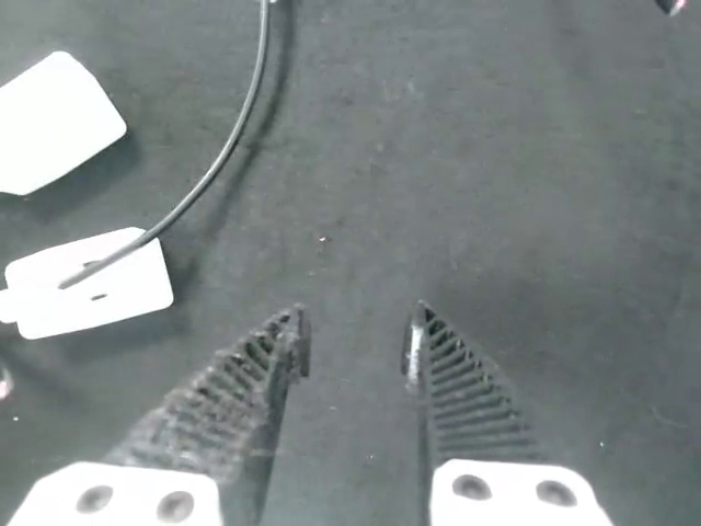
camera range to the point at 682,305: 18.5 cm
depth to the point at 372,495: 18.4 cm
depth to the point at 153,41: 19.0 cm
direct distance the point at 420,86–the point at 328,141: 4.1 cm
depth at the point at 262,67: 18.8 cm
